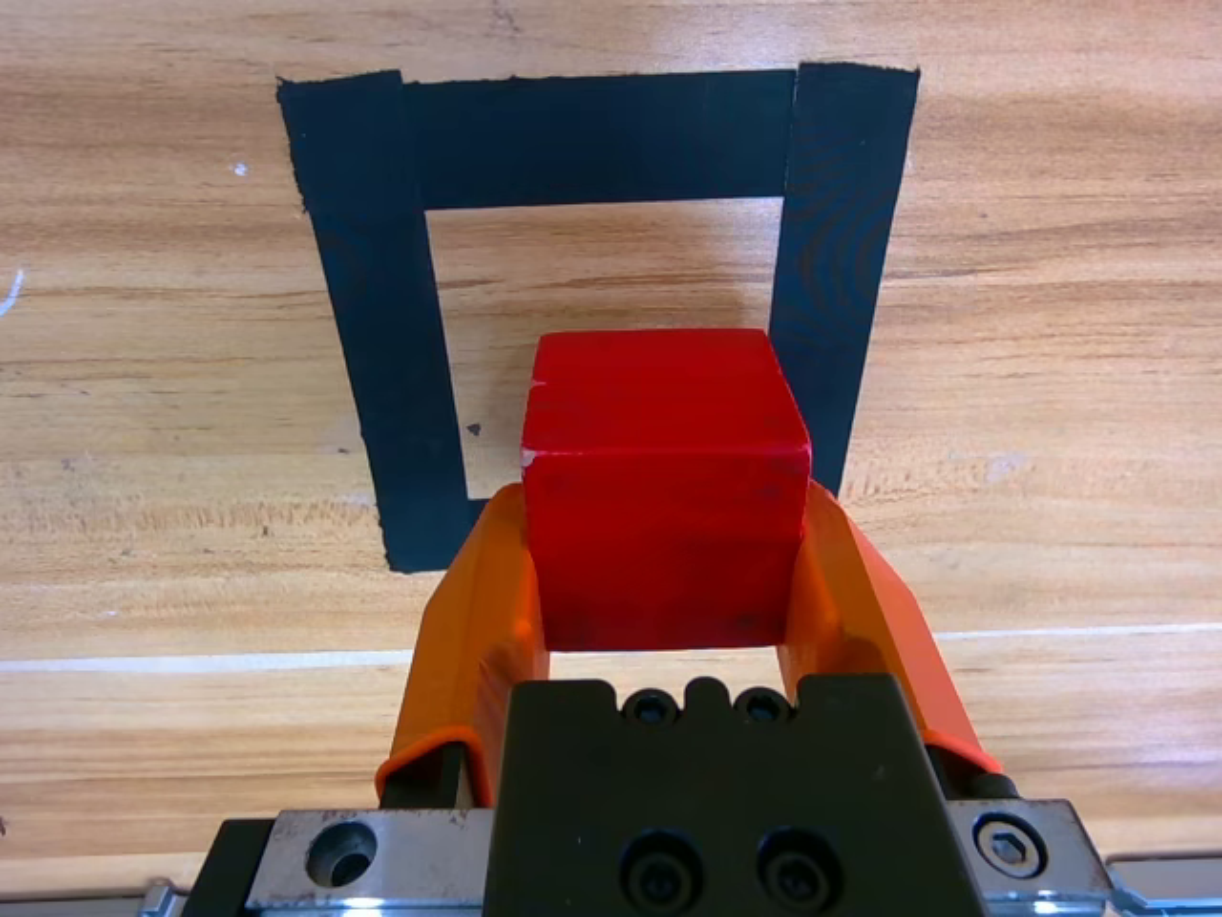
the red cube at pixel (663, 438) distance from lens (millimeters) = 105
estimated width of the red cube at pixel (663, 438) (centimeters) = 4.0
